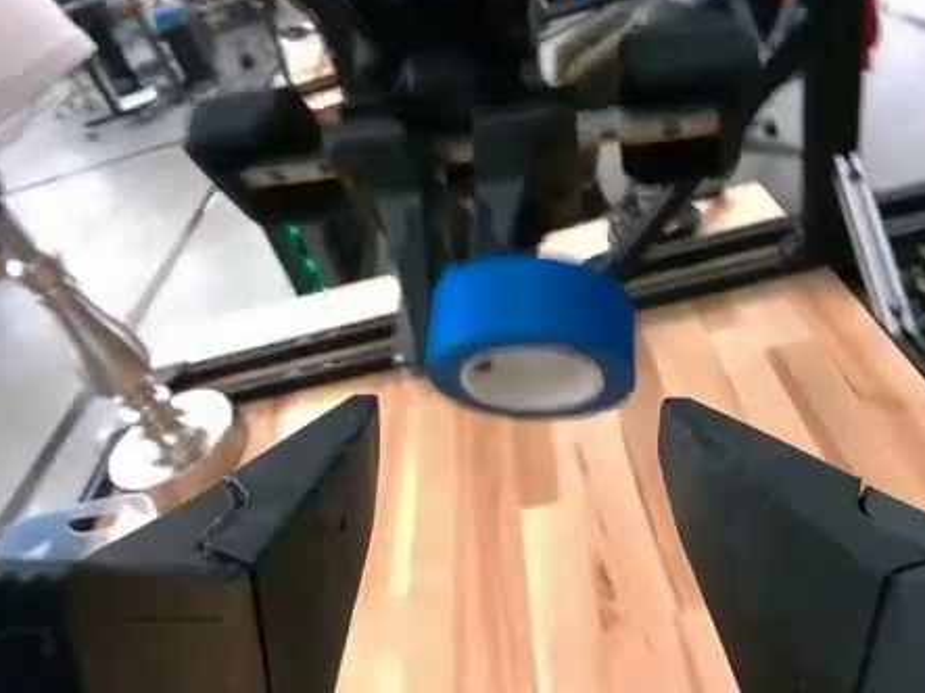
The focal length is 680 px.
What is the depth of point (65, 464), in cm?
227.3
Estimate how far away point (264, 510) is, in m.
0.068
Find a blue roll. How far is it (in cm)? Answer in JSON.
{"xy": [529, 349], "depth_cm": 17.5}
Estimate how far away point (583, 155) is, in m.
0.227
